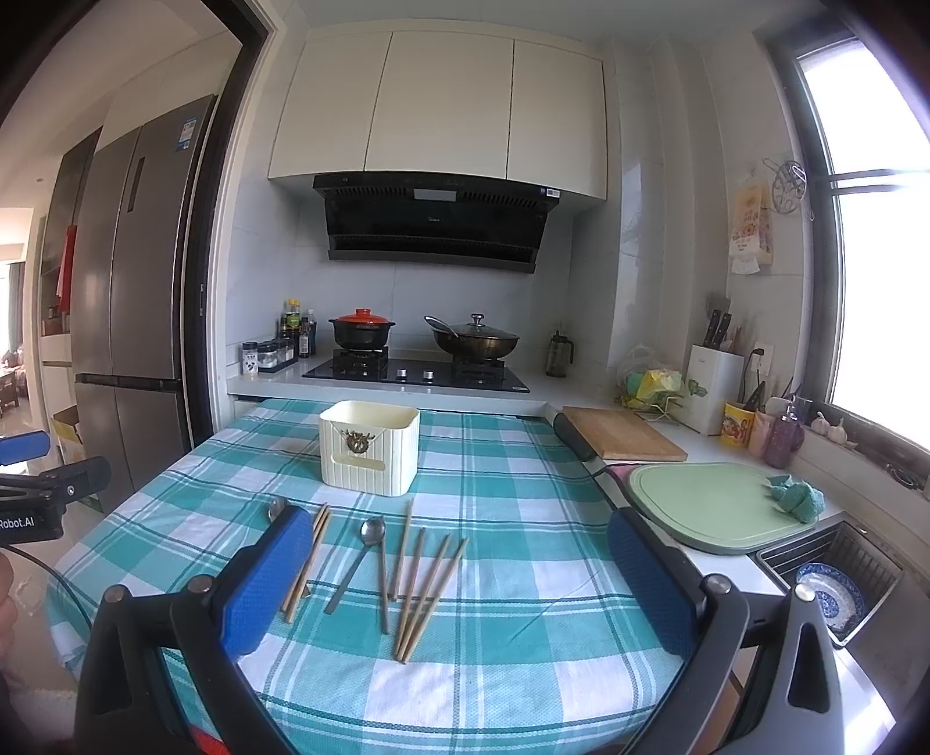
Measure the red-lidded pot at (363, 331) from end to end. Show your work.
Actual span ≈ 20.8 cm
Endpoints: (333, 329), (389, 329)
Apparent span = 389 - 333 = 56 px
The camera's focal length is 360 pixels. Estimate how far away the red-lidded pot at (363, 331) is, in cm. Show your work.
Depth = focal length * actual span / apparent span = 360 * 20.8 / 56 = 133.7 cm
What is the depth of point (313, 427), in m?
0.86
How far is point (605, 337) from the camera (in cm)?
116.5
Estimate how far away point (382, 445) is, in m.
0.57
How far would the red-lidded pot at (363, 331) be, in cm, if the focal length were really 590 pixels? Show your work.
Depth = focal length * actual span / apparent span = 590 * 20.8 / 56 = 219.1 cm
